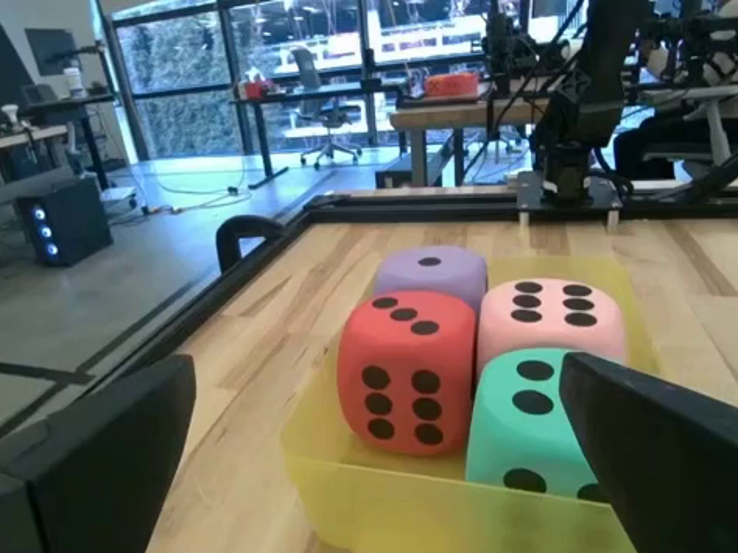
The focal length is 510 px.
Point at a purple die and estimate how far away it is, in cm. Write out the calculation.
Pixel: (446, 270)
Edge pixels: (382, 263), (486, 284)
Size in pixels = √((486 - 382)² + (284 - 263)²) = 106 px
Real size ≈ 7.9 cm
Distance from the camera = focal length × real size / size in pixels = 510 × 7.9 / 106 = 38.0 cm
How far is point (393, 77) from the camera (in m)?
4.339
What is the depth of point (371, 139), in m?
4.623
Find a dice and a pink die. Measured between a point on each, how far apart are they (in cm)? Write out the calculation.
Dice: at (407, 341), depth ≈ 28.5 cm
Pink die: at (542, 312), depth ≈ 29.6 cm
Difference in the image plane ≈ 8.3 cm
Depth difference = 29.6 - 28.5 = 1.1 cm
Total distance = √(difference in the image plane² + depth difference²) = √(8.3² + 1.1²) = 8.4 cm
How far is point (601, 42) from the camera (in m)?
0.548
